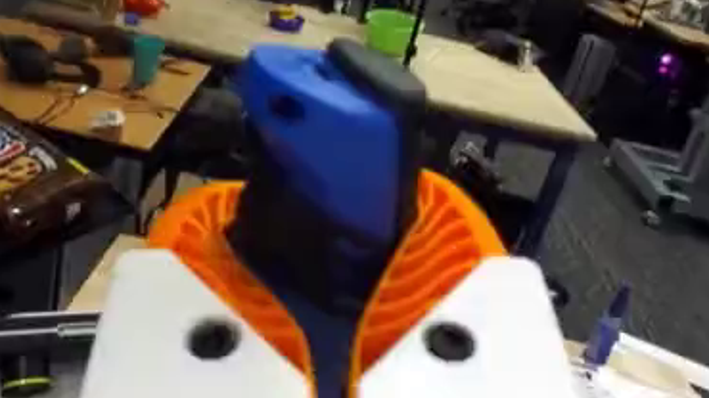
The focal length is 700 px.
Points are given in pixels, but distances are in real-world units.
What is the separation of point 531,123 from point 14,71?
155.6cm

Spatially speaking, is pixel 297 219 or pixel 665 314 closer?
pixel 297 219

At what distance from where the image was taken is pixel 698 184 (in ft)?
13.371

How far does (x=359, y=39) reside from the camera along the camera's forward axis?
2.799 metres

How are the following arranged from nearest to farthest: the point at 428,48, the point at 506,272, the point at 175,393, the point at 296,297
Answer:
the point at 175,393 < the point at 506,272 < the point at 296,297 < the point at 428,48

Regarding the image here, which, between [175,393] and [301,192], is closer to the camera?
[175,393]

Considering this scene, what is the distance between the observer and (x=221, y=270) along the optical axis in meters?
0.155

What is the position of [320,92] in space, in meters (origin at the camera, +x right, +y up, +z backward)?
(-0.007, 0.023, -0.151)

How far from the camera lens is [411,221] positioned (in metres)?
0.165

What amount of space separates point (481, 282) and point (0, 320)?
234 mm

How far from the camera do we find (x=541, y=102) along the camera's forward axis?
100.86 inches

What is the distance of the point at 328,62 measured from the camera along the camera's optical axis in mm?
162

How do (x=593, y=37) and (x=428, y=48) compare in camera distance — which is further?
(x=593, y=37)

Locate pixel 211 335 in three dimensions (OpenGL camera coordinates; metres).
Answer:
(-0.027, -0.026, -0.133)

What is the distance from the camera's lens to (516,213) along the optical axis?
2.549m

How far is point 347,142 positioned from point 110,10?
7.767 ft

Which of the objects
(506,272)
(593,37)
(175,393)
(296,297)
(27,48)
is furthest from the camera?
(593,37)

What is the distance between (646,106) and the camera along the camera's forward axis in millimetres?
4666

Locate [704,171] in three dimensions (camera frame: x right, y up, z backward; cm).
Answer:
(195.6, 16.2, -406.2)

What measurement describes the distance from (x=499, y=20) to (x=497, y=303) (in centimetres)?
591.2

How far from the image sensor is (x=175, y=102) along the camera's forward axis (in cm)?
171.6

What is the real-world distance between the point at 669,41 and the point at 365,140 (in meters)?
4.910

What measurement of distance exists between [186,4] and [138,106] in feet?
3.886
